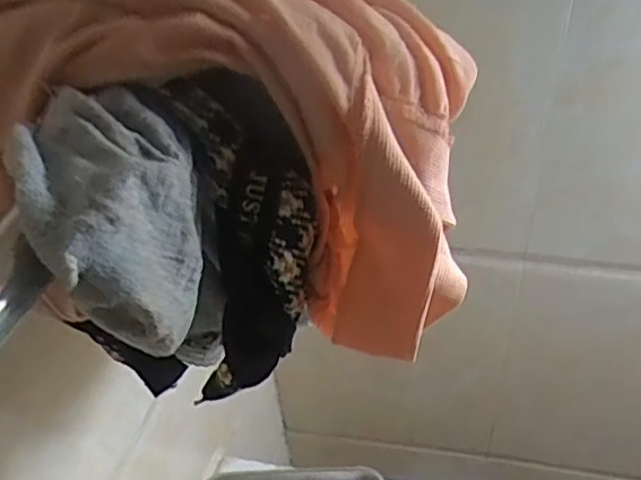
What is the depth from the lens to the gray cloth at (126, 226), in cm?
18.1
